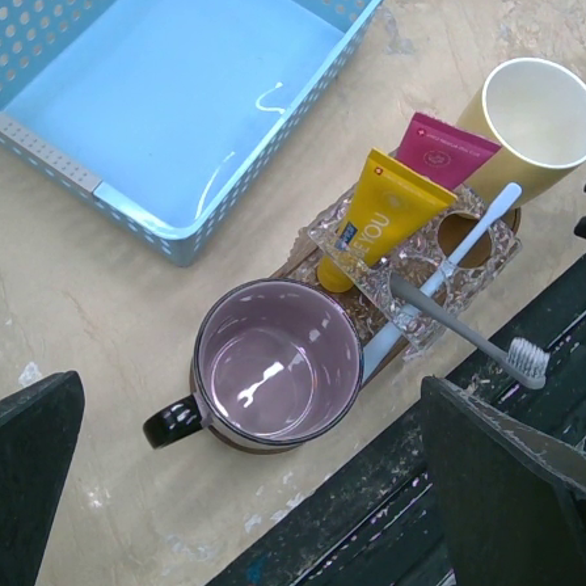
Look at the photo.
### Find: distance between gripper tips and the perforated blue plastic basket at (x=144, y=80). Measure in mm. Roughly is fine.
roughly 386 millimeters

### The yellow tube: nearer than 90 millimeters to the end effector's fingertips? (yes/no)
no

